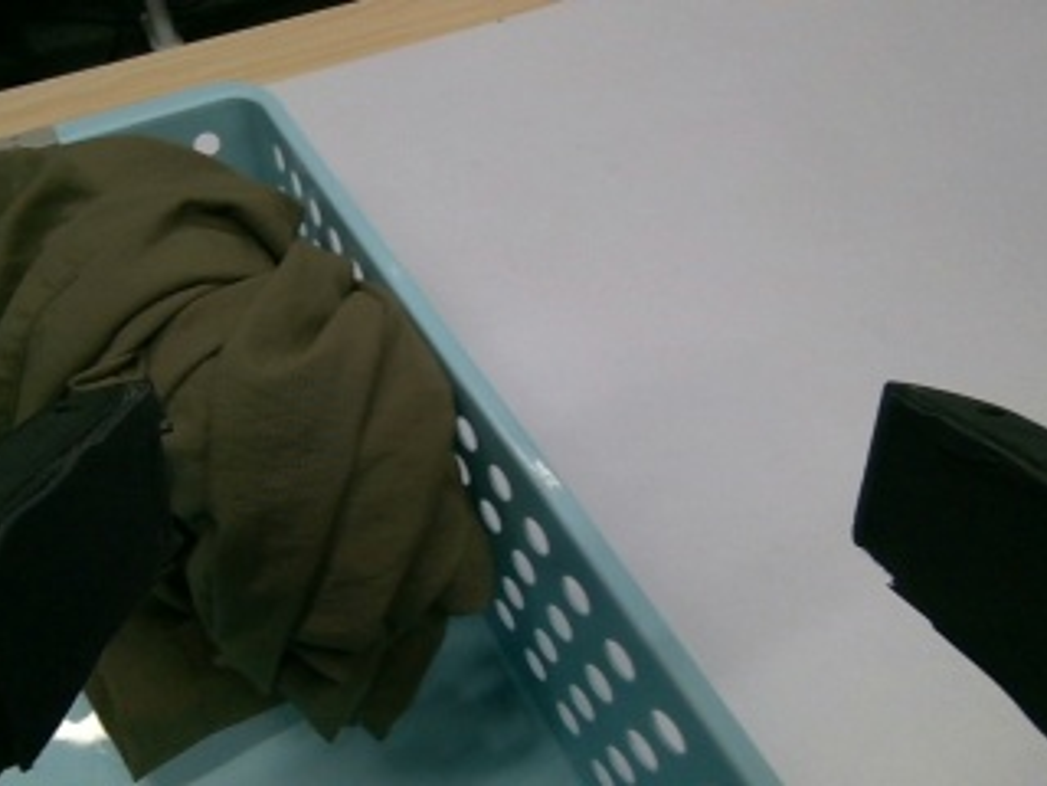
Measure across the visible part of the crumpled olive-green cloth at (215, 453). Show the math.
Real span ≈ 13.9 cm
Endpoints: (143, 140), (273, 701)
Apparent span = √((273 − 143)² + (701 − 140)²) = 576 px
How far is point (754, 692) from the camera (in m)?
0.199
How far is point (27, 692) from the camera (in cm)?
6.3
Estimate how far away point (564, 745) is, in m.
0.186
